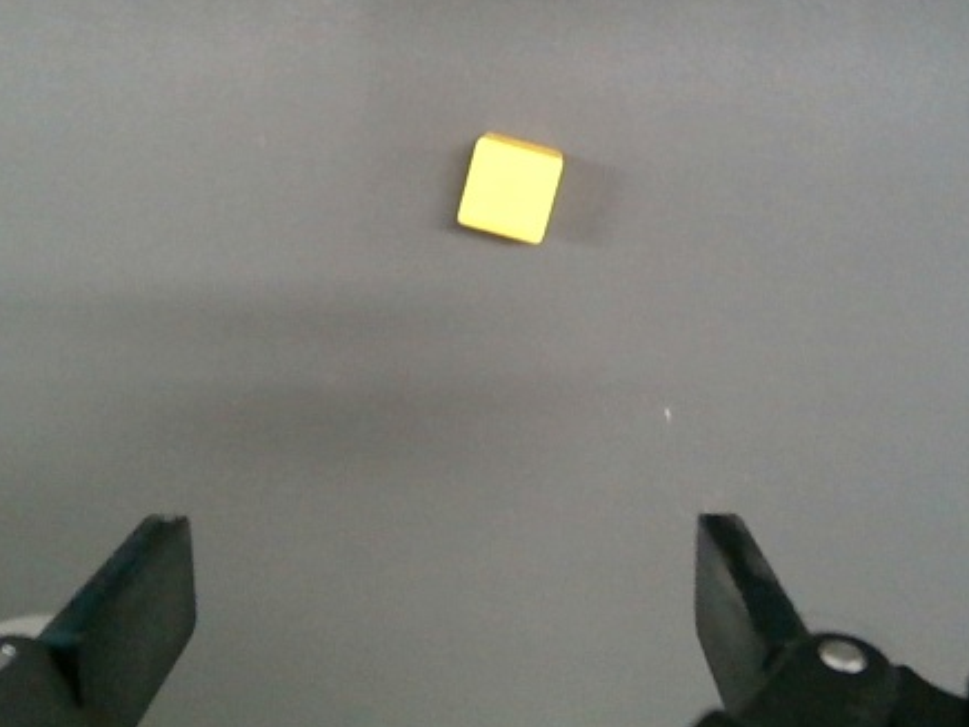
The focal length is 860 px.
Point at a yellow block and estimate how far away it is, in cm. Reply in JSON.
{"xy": [510, 192], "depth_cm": 50.8}
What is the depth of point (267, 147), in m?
0.537
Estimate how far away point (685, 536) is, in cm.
56.3
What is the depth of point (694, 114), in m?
0.516
